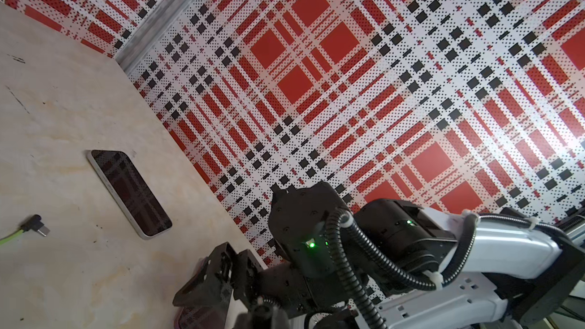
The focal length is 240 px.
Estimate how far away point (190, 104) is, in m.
0.703
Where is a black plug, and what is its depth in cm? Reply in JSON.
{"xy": [33, 223], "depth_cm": 23.2}
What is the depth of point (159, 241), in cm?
36.7
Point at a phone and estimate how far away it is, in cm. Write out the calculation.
Position in the image: (115, 168)
Endpoints: (102, 150), (158, 233)
Apparent size = √((158 − 102)² + (233 − 150)²) = 100 px
True size ≈ 14.9 cm
Depth = focal length × true size / apparent size = 240 × 14.9 / 100 = 35.8 cm
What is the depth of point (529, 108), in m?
0.557
